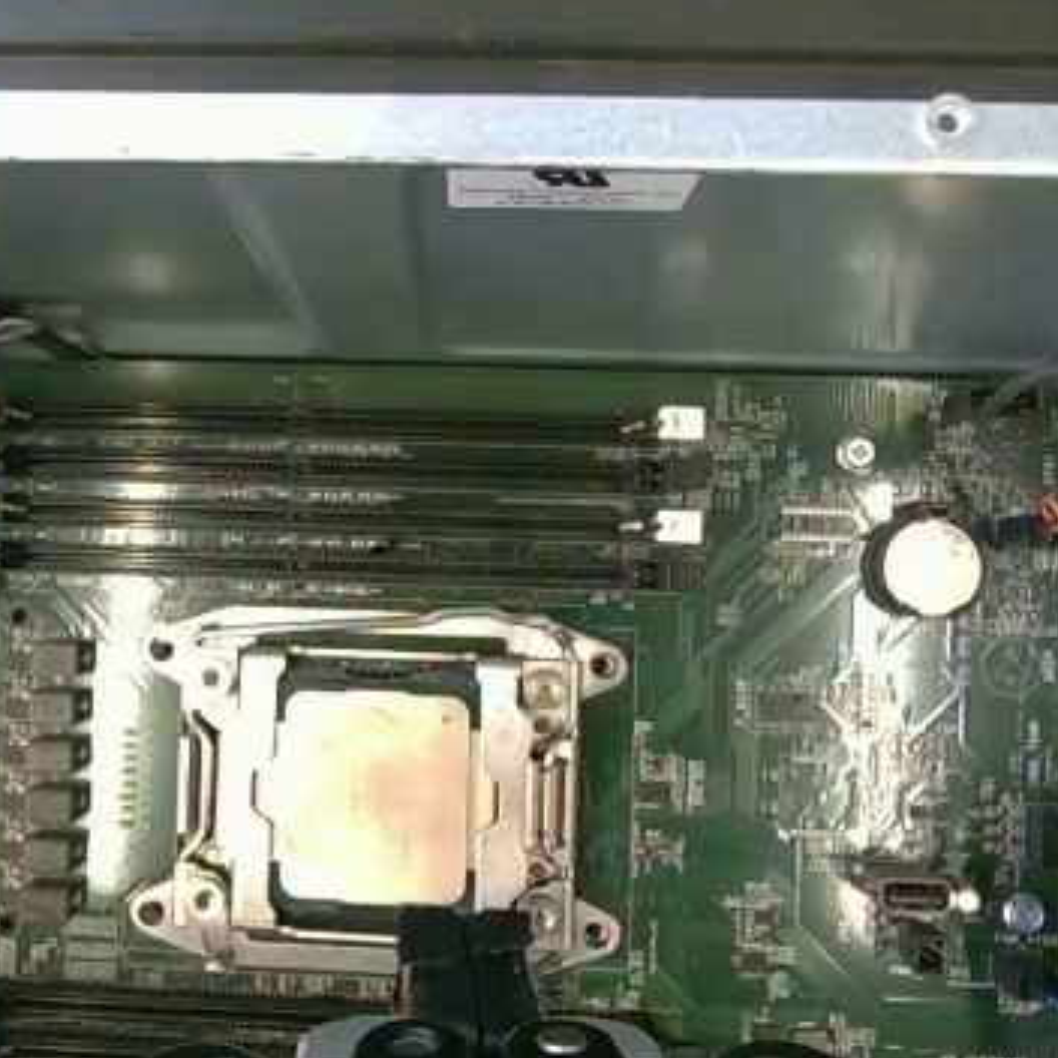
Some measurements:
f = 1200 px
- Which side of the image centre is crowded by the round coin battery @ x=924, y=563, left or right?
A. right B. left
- A. right
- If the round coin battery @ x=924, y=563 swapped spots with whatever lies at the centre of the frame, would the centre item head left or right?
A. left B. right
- B. right
